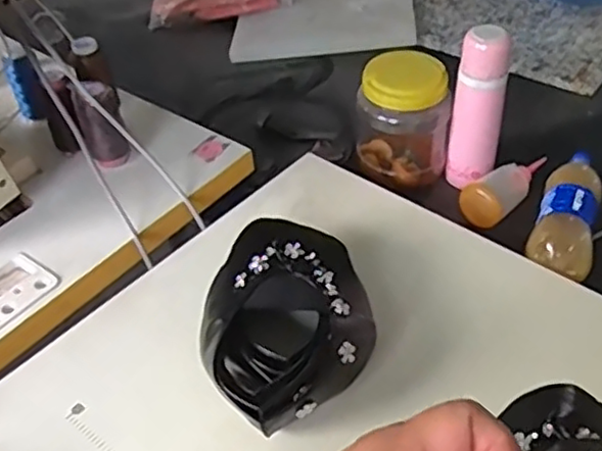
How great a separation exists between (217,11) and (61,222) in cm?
66.3

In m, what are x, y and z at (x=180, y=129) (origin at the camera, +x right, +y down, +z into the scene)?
(-0.173, -0.139, 0.998)

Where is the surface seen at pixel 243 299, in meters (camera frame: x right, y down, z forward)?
(-0.057, 0.074, 0.690)

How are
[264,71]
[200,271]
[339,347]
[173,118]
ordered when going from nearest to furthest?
[339,347]
[200,271]
[173,118]
[264,71]

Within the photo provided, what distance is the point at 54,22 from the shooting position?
1.26 metres

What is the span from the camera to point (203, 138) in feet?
3.18

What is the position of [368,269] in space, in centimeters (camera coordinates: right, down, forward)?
(8.1, 5.3, 81.2)

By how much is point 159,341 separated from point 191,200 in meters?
0.23

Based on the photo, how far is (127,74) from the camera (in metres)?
1.20

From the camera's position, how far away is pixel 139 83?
1193 millimetres

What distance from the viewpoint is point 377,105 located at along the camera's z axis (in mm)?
925

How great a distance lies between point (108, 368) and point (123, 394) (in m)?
0.03

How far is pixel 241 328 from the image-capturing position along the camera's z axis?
2.221ft

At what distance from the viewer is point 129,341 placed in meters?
0.73

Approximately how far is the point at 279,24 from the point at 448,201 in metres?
0.54

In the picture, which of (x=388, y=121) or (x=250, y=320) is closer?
(x=250, y=320)

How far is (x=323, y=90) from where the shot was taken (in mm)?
1168

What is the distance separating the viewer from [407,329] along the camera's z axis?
0.75 meters

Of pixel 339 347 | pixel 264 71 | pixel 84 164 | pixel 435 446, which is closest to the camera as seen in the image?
pixel 435 446

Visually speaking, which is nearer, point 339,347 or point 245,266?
point 339,347

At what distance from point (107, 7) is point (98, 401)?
3.478 ft

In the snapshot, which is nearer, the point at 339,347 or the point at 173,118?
the point at 339,347

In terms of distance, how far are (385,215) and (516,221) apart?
19.1cm
